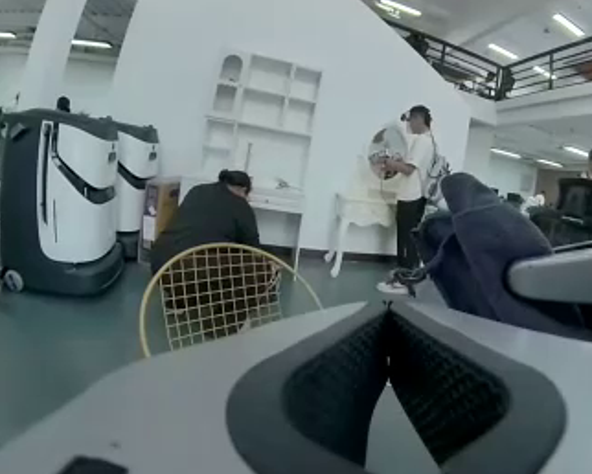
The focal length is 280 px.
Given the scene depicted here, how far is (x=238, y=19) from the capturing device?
7.388 feet

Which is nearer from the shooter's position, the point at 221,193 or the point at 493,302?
the point at 493,302

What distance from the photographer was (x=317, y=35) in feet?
7.658

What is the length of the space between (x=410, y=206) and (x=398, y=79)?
1.409 m

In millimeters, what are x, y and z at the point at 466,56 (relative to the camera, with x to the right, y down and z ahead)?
(3094, -3391, 3824)

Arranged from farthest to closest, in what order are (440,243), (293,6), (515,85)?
(515,85), (293,6), (440,243)

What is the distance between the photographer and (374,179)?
2.810 metres

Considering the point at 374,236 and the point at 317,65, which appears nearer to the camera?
the point at 317,65

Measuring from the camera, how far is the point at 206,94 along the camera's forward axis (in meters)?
2.432

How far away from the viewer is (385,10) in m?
5.159

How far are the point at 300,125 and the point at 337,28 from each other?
111.9 centimetres

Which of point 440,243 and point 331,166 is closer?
point 440,243

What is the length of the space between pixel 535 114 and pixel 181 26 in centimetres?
522.0

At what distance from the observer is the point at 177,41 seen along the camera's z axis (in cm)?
230.8

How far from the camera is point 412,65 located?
247.0 centimetres

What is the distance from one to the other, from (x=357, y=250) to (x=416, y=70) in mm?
2162

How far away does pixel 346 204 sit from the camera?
8.254 feet

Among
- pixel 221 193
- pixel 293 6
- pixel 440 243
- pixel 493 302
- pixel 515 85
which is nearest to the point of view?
pixel 493 302

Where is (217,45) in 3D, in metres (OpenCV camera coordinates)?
(-0.855, -1.741, 2.314)

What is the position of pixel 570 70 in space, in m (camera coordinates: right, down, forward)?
(4.392, -2.559, 2.512)

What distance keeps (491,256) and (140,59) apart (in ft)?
10.686

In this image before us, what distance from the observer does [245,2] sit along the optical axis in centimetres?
221.0

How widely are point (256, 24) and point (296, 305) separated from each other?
2.547 meters
